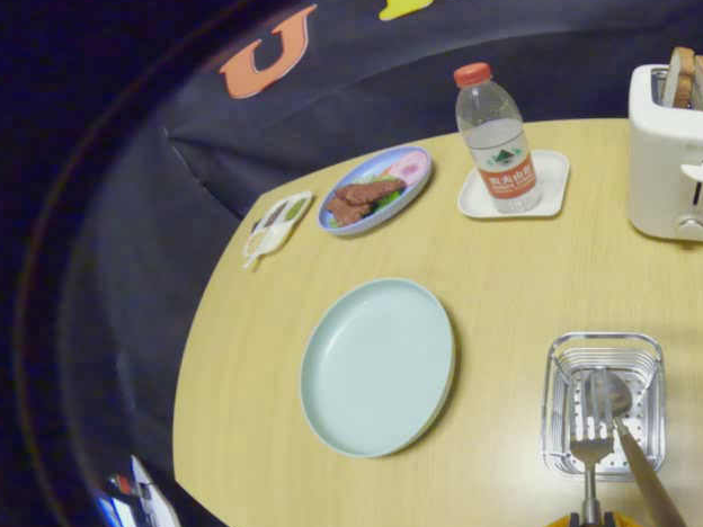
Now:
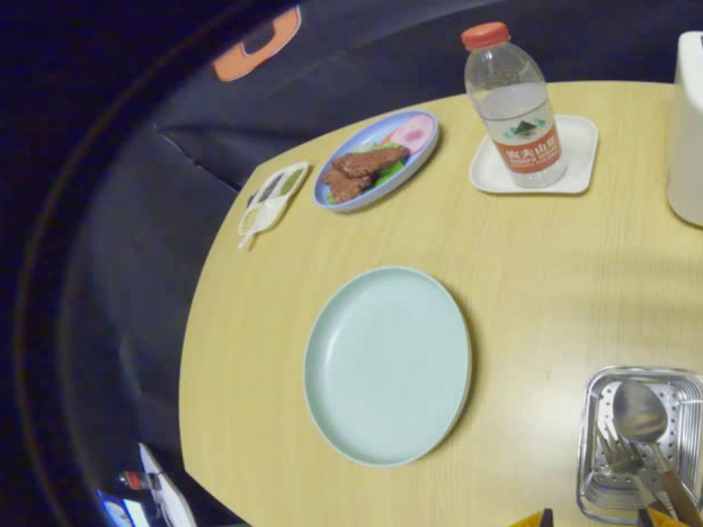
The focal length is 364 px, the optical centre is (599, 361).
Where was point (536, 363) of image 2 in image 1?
[513, 361]
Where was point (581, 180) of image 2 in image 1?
[555, 205]
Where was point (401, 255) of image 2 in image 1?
[396, 272]
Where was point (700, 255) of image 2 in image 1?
[659, 263]
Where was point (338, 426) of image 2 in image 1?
[329, 423]
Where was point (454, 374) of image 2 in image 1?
[438, 373]
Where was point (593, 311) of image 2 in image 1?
[563, 314]
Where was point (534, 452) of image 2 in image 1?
[511, 441]
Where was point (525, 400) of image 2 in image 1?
[502, 395]
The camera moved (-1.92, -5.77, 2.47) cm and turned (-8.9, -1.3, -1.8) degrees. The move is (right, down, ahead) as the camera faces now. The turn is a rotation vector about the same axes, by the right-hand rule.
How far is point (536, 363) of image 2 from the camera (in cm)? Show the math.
In image 1: (513, 361)
Lens distortion: small
Without the rotation = (513, 361) rotated by (8.9, 1.3, 1.8) degrees = (522, 302)
Parallax in y = 302 − 363 = -61 px
Pixels from centre = 302 − 361 = -59 px
Depth = (focal length × move down − pixels from centre × move ahead) ÷ parallax = (364 × (-5.77) − (-59) × 2.47) ÷ (-61) = (-2100.28 − (-145.73)) ÷ (-61) = -1954.55 ÷ (-61) = 32.0 cm
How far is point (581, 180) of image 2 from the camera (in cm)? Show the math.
In image 1: (555, 205)
Lens distortion: too large to triangulate
Estimated depth ≈ 33.4 cm
